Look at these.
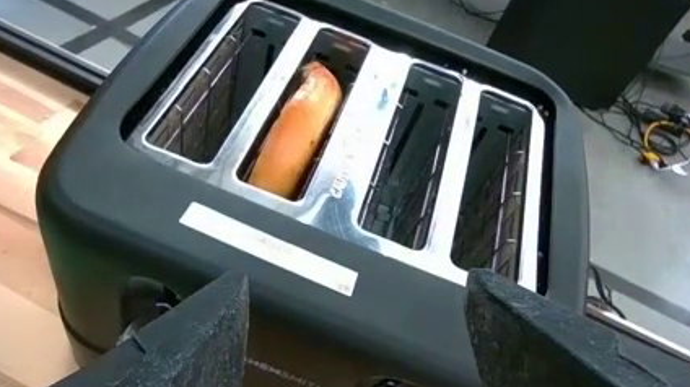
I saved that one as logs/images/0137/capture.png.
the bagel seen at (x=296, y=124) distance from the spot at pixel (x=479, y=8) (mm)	2746
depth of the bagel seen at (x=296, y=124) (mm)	261
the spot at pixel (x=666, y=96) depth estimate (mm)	2606
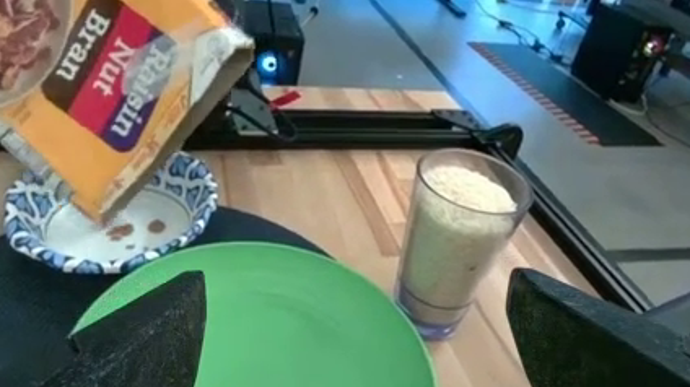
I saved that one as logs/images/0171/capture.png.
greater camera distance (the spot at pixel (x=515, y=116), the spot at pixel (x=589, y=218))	spot at pixel (x=515, y=116)
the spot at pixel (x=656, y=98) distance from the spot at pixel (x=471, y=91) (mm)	1343
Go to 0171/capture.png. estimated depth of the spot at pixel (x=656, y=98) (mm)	3495
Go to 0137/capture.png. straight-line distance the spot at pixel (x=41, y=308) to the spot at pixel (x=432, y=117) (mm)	276
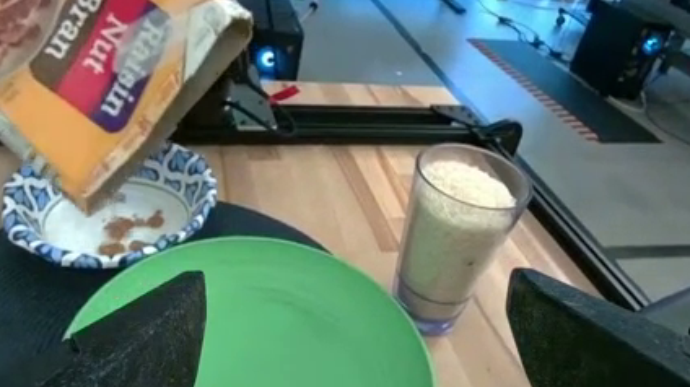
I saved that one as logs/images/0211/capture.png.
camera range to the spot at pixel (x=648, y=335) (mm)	76
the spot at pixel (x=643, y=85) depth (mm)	3421
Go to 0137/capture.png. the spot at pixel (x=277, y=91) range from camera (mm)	278
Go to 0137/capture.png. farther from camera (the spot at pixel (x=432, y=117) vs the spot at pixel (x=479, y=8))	spot at pixel (x=479, y=8)
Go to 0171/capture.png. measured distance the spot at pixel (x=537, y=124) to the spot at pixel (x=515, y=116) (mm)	126
